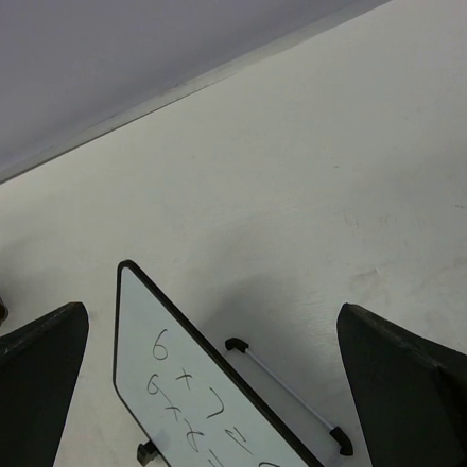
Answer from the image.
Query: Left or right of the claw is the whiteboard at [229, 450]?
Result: Confirmed: right.
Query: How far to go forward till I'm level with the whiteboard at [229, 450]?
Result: 0.8 cm or so.
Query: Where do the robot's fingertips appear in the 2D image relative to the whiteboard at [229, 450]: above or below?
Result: In the 2D image, the robot's fingertips are above the whiteboard at [229, 450].
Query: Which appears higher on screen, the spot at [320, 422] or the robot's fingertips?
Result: In the image, the robot's fingertips appear higher than the spot at [320, 422].
